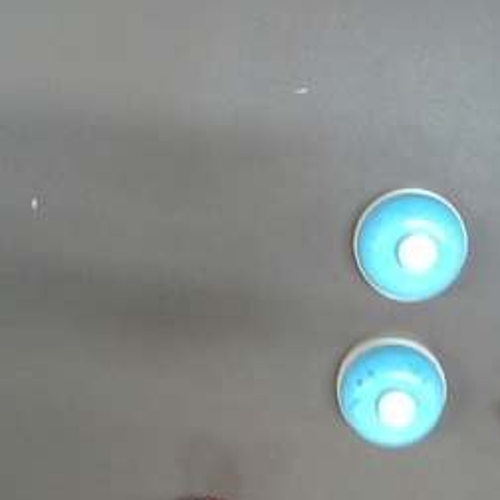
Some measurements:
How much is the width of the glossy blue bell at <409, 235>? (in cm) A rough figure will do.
Roughly 6 cm.

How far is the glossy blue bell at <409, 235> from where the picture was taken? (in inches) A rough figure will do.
16 in, roughly.

